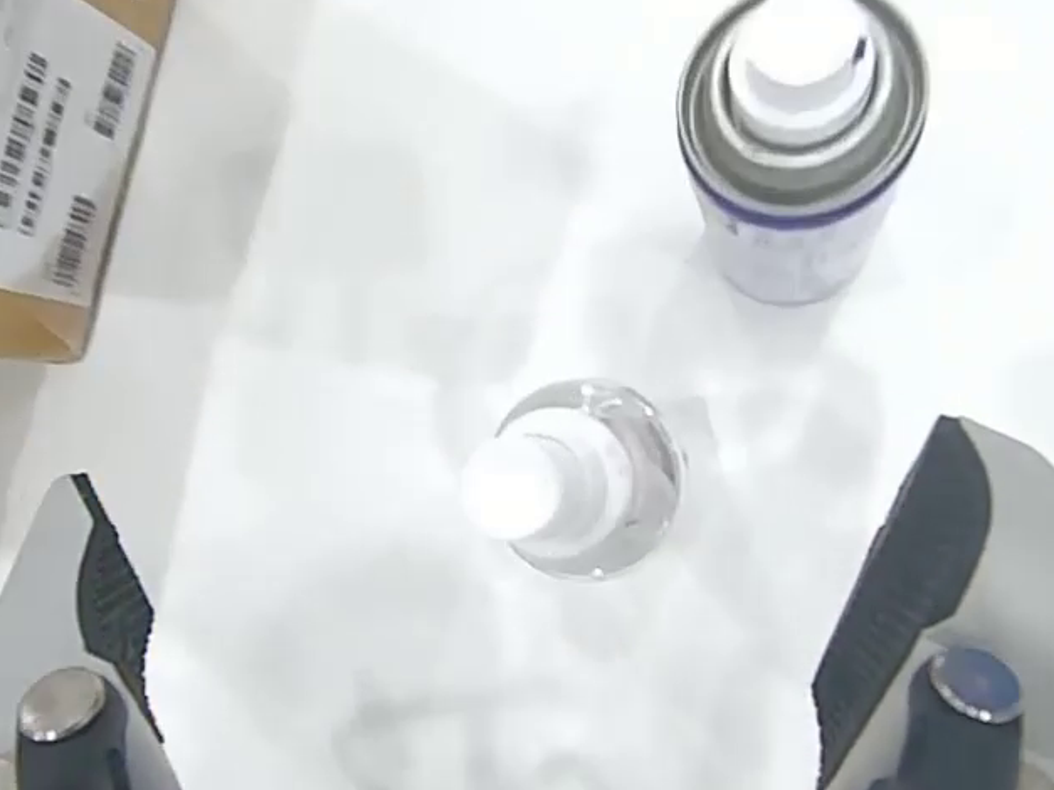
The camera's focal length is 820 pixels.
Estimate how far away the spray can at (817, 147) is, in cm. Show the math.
Actual span ≈ 4.5 cm
Opposite edges: (679, 87), (898, 183)
Span in the image = √((898 − 679)² + (183 − 87)²) = 239 px
Depth = focal length × actual span / span in the image = 820 × 4.5 / 239 = 15.4 cm
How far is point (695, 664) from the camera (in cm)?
24.3
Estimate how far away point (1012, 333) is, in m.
0.218
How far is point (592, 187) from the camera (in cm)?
25.6
